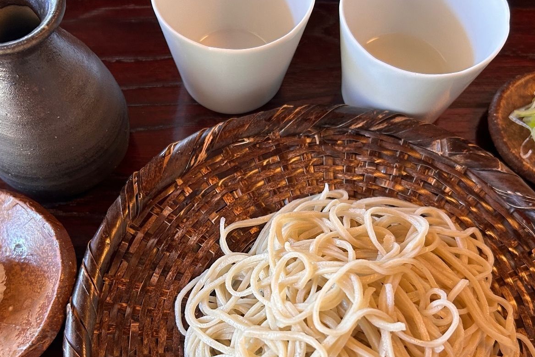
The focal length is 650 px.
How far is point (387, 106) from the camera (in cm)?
32.5
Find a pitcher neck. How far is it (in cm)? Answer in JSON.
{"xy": [3, 9], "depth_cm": 28.5}
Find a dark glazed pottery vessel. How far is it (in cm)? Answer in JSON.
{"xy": [34, 82], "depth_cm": 28.2}
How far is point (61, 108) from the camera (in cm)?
29.2
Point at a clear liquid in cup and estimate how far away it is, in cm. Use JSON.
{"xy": [421, 53], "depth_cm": 36.1}
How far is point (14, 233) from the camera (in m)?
0.325
